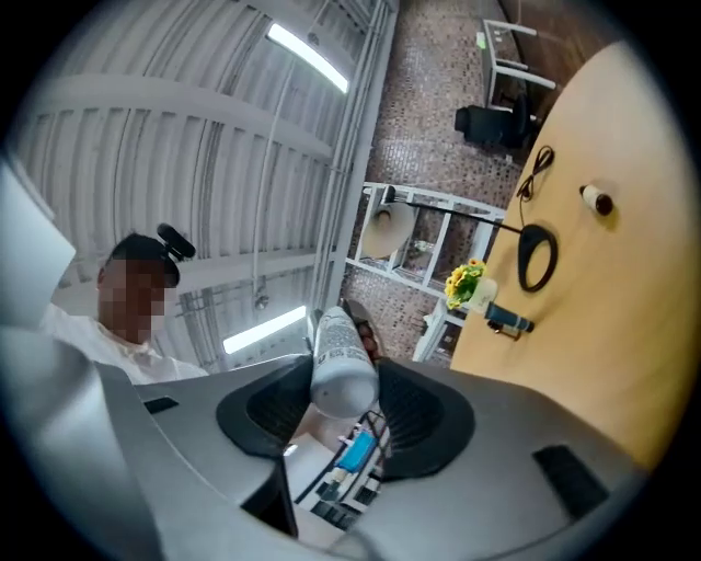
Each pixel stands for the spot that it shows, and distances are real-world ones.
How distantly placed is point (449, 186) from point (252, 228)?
8.765 feet

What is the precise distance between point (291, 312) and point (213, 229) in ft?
4.78

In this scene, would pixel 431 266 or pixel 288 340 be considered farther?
pixel 288 340

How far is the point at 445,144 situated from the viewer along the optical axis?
172.4 centimetres

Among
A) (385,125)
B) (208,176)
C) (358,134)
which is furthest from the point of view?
(358,134)

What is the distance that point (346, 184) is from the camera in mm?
2634

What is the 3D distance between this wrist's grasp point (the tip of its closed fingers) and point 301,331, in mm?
3709

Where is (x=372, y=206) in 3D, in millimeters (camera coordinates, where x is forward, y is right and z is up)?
(1875, 306, 808)

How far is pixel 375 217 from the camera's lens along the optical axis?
0.42 metres

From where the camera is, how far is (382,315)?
273.5cm

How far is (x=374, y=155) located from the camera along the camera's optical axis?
2.31 m

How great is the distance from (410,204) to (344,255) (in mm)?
2466

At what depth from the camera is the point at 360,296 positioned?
2.92 metres

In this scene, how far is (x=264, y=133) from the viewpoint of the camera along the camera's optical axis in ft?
4.83

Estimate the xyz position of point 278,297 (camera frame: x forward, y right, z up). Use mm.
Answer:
(2684, -1166, -396)

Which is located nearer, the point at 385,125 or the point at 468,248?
the point at 468,248

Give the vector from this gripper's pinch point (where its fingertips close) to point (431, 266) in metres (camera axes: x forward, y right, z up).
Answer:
(1.491, 0.871, 0.130)

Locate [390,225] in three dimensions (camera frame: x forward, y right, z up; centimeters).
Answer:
(43.3, 11.8, 13.4)

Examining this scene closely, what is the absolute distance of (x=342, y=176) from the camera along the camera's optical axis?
2334 mm

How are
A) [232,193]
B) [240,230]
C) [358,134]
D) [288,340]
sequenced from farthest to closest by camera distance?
[288,340], [358,134], [240,230], [232,193]

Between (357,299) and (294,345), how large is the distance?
1.81 m

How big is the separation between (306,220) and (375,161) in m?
1.48

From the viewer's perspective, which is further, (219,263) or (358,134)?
(358,134)

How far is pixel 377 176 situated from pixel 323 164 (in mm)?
917

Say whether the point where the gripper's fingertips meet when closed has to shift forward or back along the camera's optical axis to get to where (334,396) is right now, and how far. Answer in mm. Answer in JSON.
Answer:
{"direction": "back", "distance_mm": 24}

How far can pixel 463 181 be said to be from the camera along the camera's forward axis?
1734 millimetres

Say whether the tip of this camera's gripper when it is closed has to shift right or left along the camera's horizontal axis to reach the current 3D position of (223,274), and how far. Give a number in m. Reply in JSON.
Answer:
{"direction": "left", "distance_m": 1.316}
